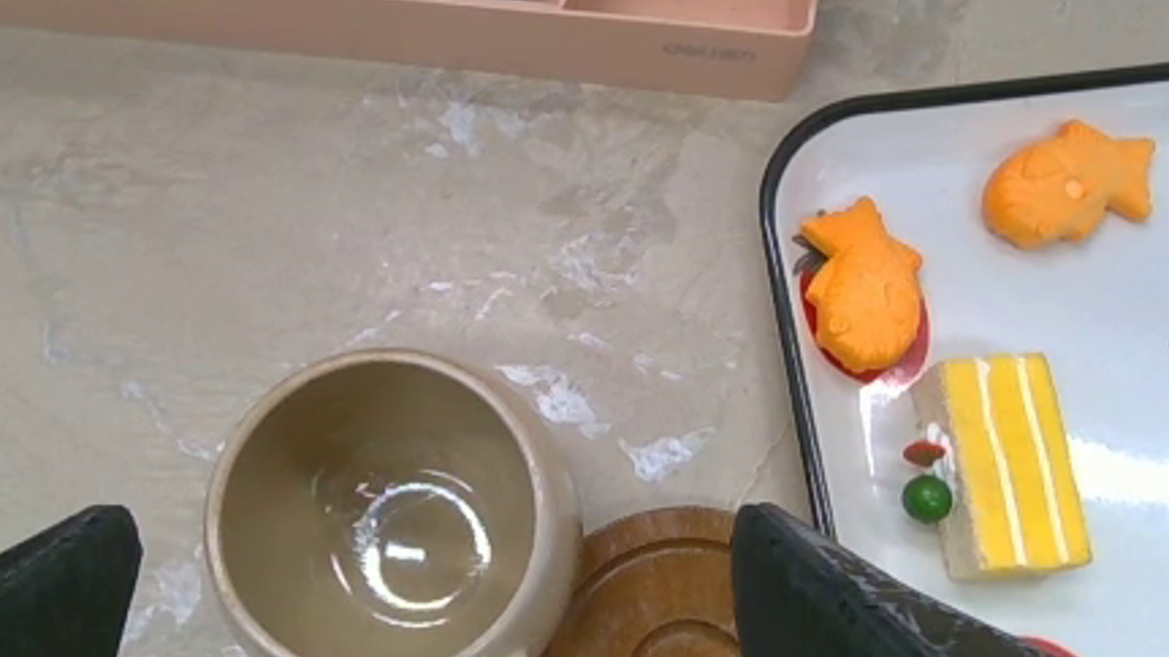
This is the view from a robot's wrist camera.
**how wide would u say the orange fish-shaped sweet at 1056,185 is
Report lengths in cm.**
3.5 cm, roughly.

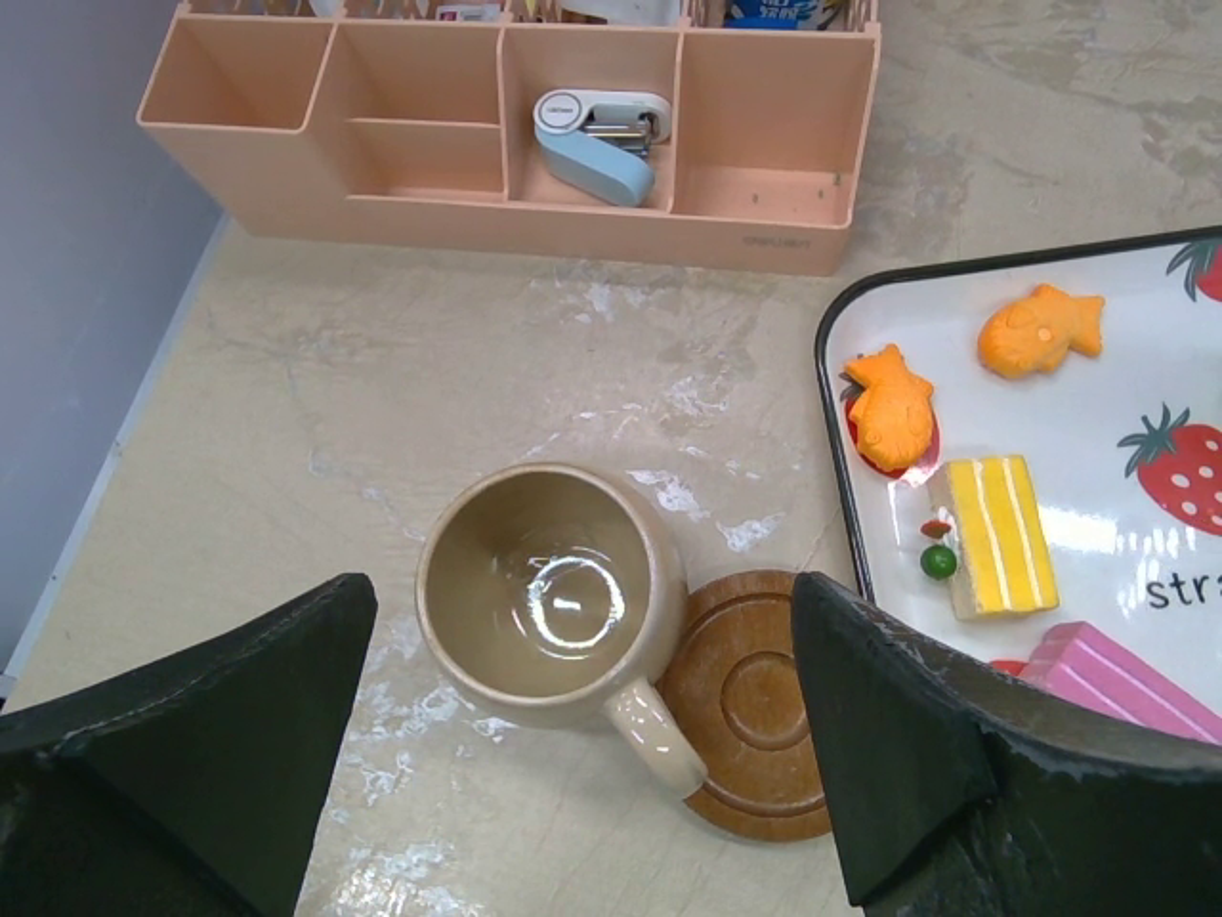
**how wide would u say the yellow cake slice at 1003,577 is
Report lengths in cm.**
3.6 cm, roughly.

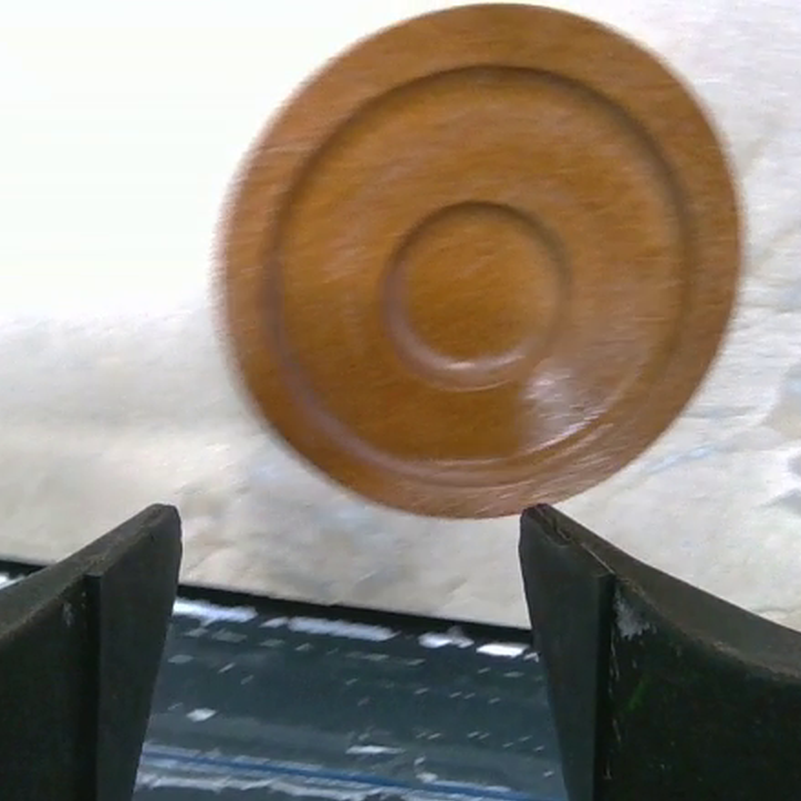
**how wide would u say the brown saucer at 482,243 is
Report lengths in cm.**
10.8 cm, roughly.

